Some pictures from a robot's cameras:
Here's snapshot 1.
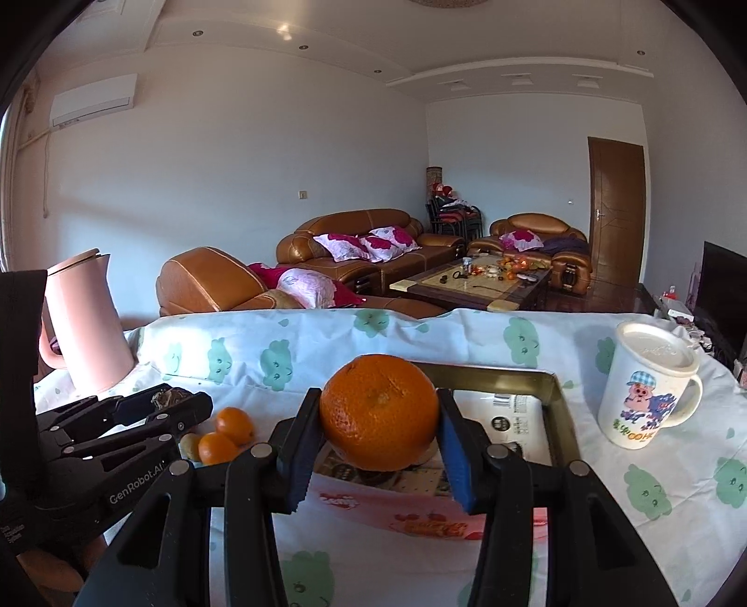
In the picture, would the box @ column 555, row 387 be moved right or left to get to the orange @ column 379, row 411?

left

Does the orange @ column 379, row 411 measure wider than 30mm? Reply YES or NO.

YES

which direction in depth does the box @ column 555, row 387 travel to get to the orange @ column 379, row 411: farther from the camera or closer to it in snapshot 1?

closer

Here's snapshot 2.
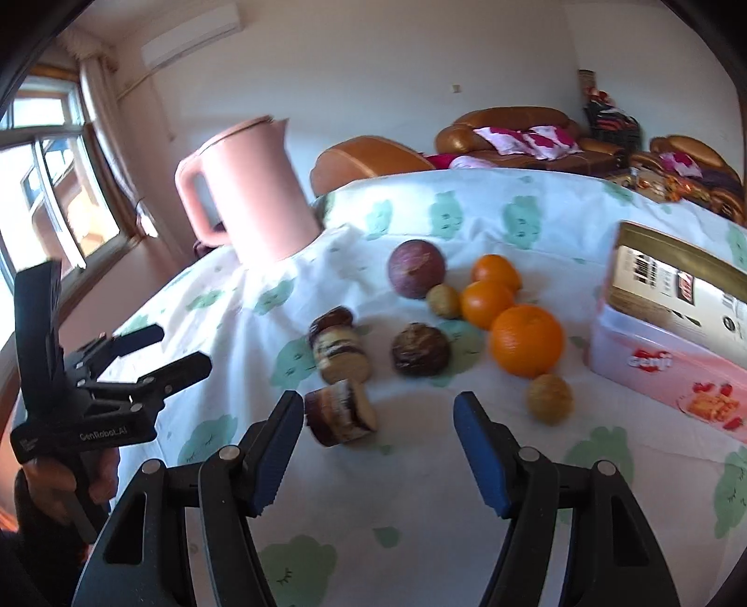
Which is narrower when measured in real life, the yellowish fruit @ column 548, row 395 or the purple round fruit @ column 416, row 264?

yellowish fruit

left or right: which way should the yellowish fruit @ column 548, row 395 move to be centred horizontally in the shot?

left

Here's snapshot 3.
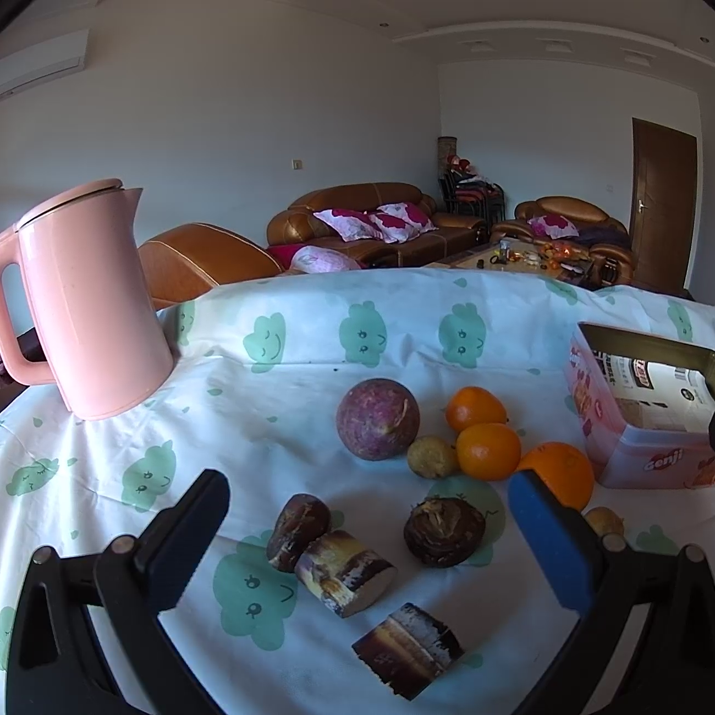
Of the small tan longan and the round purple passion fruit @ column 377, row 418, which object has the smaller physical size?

small tan longan

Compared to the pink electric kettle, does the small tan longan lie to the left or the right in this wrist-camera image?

right

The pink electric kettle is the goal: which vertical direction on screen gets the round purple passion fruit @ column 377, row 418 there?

up

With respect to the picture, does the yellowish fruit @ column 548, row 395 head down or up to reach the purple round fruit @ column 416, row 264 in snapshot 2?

up

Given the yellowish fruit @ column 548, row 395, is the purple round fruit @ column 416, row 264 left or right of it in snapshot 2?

left

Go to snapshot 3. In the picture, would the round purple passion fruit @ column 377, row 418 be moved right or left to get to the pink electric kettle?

left

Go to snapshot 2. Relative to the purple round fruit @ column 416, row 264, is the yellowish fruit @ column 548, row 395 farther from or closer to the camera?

closer

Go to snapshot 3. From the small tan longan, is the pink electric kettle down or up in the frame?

up

